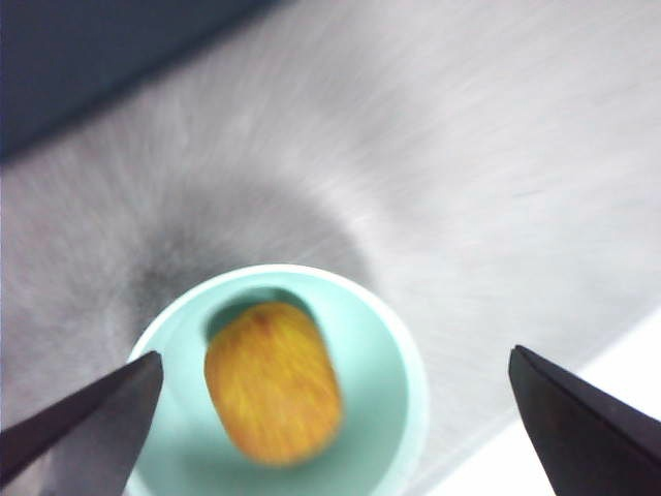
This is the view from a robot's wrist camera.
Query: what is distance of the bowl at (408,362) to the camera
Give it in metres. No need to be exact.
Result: 0.21 metres
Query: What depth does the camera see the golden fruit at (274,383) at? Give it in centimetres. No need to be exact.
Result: 21 centimetres
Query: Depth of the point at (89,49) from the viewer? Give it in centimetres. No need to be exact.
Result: 22 centimetres
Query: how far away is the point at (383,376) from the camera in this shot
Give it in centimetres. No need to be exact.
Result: 22 centimetres
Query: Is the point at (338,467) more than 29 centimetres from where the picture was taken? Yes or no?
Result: No
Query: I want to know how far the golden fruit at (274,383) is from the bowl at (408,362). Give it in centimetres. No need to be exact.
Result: 6 centimetres
